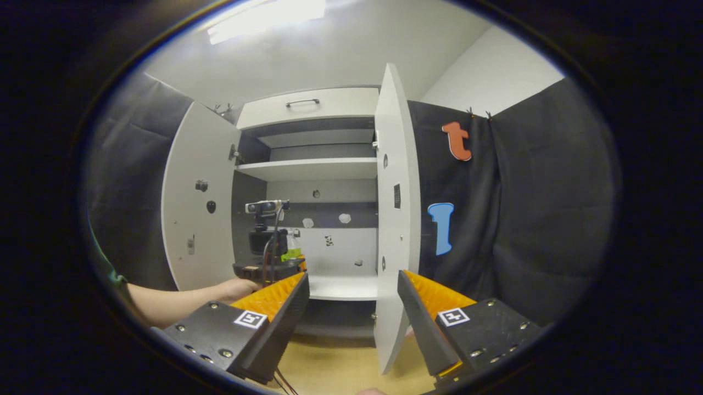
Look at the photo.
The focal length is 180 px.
1. Give the depth of the surface at [364, 322] relative to the camera.
56.7 cm
2. Checking: how far is the surface at [435, 114] from the surface at [466, 204]?
63.1 cm
3. What's the range from the camera to the surface at [325, 238]?
76.4 cm
4. Give the depth of the surface at [466, 204] relative to the camera.
84.5 cm
5. Which has the larger distance to the camera, the surface at [433, 79] or the surface at [435, 114]?
The surface at [433, 79]
6. Say whether the surface at [366, 80] is located less than 400 cm from the camera that shot this.
Yes
7. Depth to the surface at [457, 306], please.
7.4 cm
